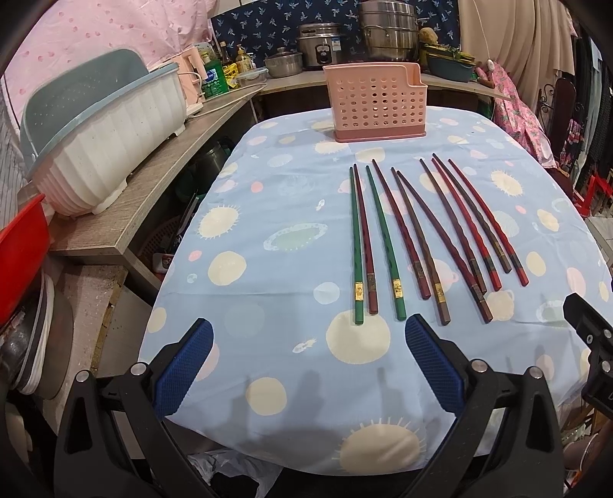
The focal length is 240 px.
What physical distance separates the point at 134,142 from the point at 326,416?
51.2 centimetres

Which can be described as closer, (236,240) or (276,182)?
(236,240)

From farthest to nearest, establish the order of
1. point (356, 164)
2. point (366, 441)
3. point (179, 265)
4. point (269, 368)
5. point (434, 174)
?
point (356, 164) > point (434, 174) > point (179, 265) > point (269, 368) > point (366, 441)

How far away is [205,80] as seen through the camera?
70.3cm

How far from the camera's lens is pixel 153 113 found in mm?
353

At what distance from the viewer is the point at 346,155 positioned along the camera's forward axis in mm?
362

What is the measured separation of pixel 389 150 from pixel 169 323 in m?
0.411

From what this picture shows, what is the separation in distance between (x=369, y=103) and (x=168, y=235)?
0.673 m

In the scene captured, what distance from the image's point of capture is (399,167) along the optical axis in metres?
0.325

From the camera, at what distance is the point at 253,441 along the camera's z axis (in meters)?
0.139

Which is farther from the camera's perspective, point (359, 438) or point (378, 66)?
point (378, 66)

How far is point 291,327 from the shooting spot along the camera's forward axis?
20.3 centimetres

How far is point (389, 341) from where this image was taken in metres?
0.178

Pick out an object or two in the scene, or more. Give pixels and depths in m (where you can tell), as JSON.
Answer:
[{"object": "grey-blue lid", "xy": [83, 89]}, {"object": "red bin", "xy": [19, 253]}, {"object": "pink perforated utensil holder", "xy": [374, 102], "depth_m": 0.346}, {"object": "wooden counter", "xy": [127, 207], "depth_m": 0.289}, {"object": "blue spotted tablecloth", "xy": [291, 245], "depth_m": 0.265}]

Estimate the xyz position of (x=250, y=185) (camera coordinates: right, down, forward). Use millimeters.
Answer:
(-91, -100, 360)

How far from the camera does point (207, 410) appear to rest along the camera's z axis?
0.519ft

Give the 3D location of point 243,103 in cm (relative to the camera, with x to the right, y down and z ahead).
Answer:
(-19.2, -43.7, 59.5)

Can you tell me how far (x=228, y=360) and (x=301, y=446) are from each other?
3.98 inches
